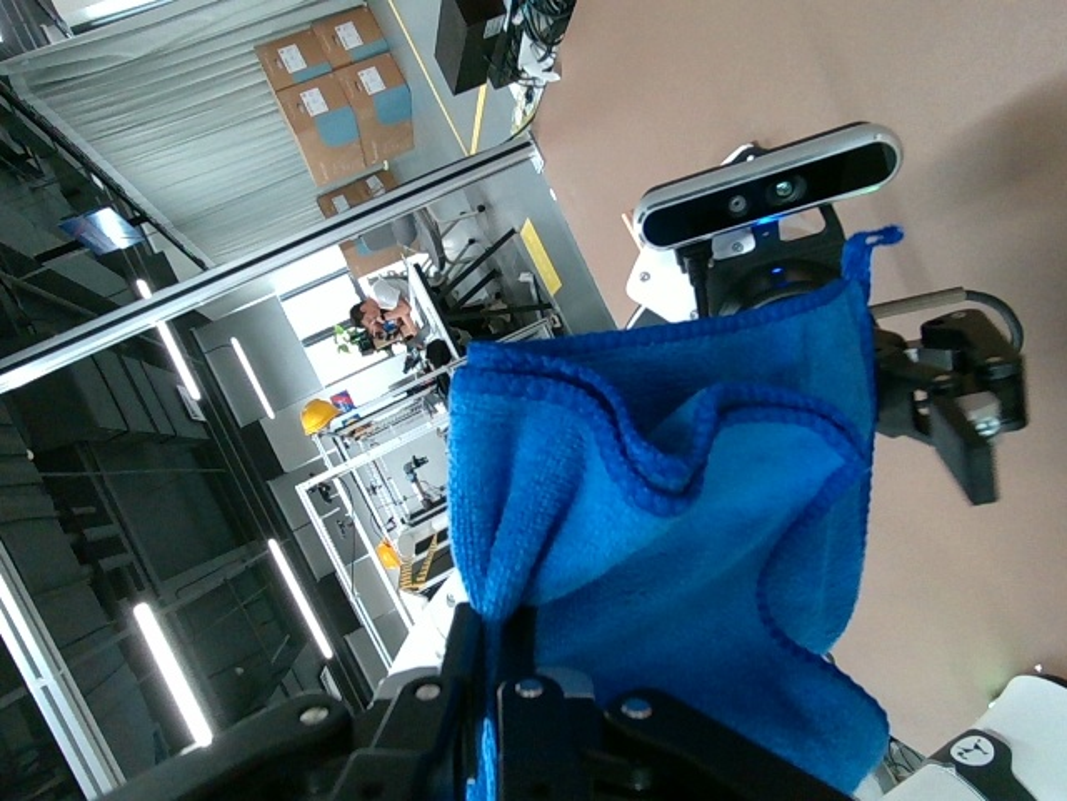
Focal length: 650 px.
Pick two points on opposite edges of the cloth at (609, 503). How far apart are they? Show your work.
True size ≈ 10.9 cm
Edge pixels: (451, 500), (868, 508)
Size in pixels = √((868 − 451)² + (508 − 500)²) = 417 px
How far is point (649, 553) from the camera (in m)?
0.156
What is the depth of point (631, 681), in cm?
15.7
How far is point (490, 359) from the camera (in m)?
0.147
